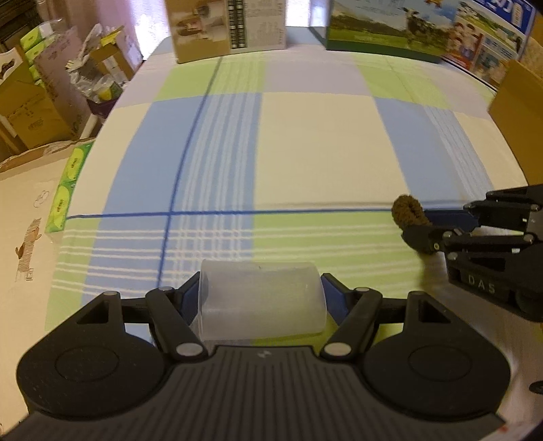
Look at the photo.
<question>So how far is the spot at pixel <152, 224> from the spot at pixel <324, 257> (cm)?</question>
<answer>about 14.3 centimeters</answer>
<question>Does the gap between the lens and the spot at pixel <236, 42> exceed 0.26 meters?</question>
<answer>yes</answer>
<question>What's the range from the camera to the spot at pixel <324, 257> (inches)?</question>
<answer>about 7.2 inches</answer>
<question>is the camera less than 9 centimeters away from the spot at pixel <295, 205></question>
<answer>no</answer>
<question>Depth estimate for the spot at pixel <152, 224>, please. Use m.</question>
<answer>about 0.201 meters</answer>
